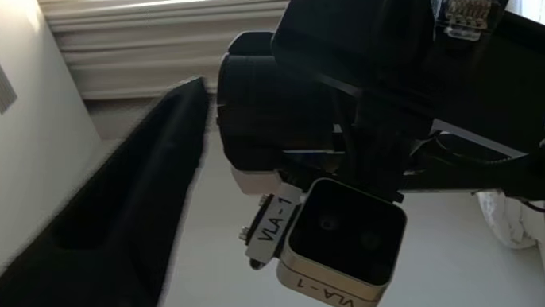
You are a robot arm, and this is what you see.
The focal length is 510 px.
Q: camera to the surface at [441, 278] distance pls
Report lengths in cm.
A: About 195.3 cm.
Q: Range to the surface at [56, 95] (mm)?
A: Roughly 2722 mm.
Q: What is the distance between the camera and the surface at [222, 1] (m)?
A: Close to 2.517 m.
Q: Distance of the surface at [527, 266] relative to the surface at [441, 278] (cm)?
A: It comes to 34.3 cm.
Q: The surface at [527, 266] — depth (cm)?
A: That's 191.6 cm.
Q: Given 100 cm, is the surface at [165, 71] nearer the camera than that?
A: No.
